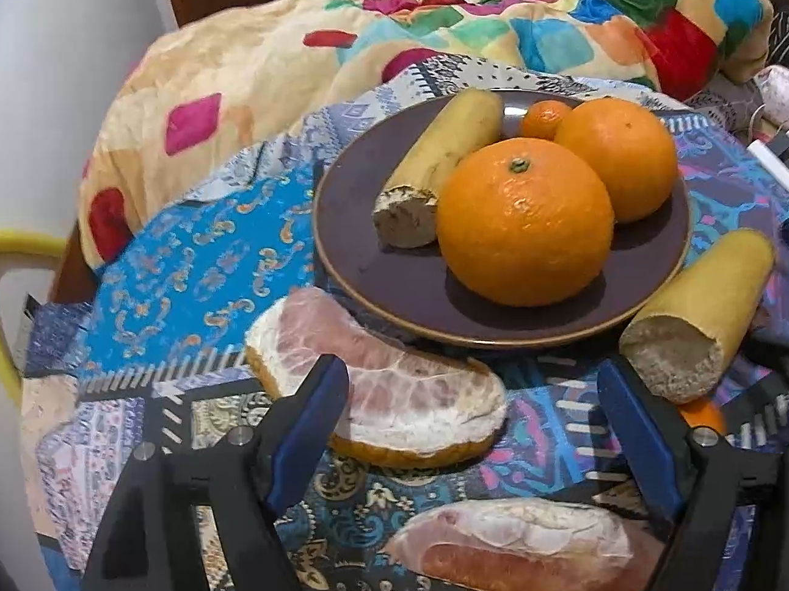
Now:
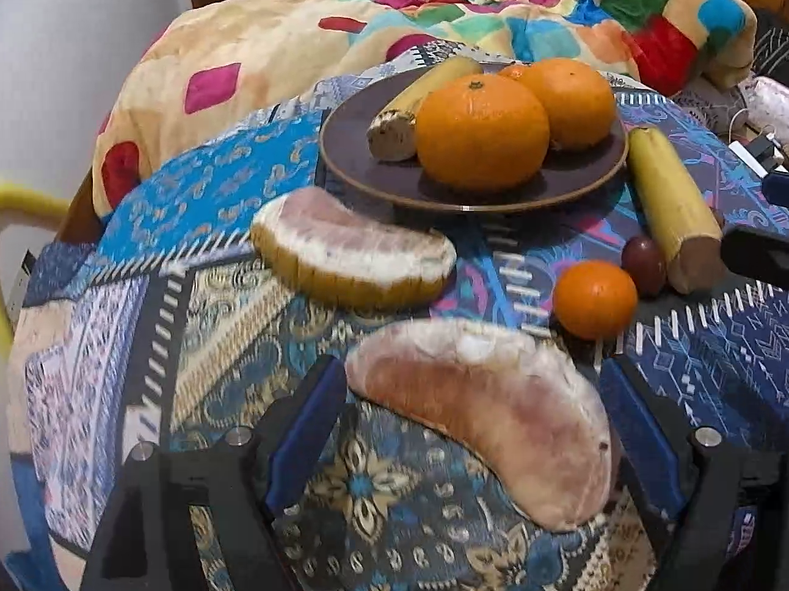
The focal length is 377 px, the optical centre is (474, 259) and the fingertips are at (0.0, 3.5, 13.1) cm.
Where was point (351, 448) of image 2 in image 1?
out of view
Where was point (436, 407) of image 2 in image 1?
[504, 586]
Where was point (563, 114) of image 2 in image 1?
[623, 183]
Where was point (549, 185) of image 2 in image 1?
[608, 278]
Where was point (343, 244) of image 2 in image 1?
[366, 402]
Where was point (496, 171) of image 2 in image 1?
[552, 289]
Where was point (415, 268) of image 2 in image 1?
[461, 432]
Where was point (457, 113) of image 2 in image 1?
[496, 215]
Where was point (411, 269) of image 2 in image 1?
[457, 434]
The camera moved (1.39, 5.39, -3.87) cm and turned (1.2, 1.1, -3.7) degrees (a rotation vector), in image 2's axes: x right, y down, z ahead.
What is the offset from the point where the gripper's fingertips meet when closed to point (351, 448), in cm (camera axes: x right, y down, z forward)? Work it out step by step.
Match in image 1: out of view, so can't triangulate
Depth ≈ 11.6 cm
Right of the camera ≈ -4.3 cm
Down from the camera ≈ 6.7 cm
From the fingertips = (right, down, depth) − fingertips = (-4.3, 6.7, 11.6) − (0.0, 3.5, 13.1) = (-4.3, 3.2, -1.5) cm
Is that point where the fingertips would close? no
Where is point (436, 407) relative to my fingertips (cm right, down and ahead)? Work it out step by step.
Match in image 1: (504, 586)
Lens distortion: too large to triangulate
Depth ≈ 12.0 cm
Right of the camera ≈ -1.3 cm
Down from the camera ≈ 5.0 cm
From the fingertips = (right, down, depth) − fingertips = (-1.3, 5.0, 12.0) − (0.0, 3.5, 13.1) = (-1.3, 1.5, -1.1) cm
Is that point where the fingertips would close? maybe
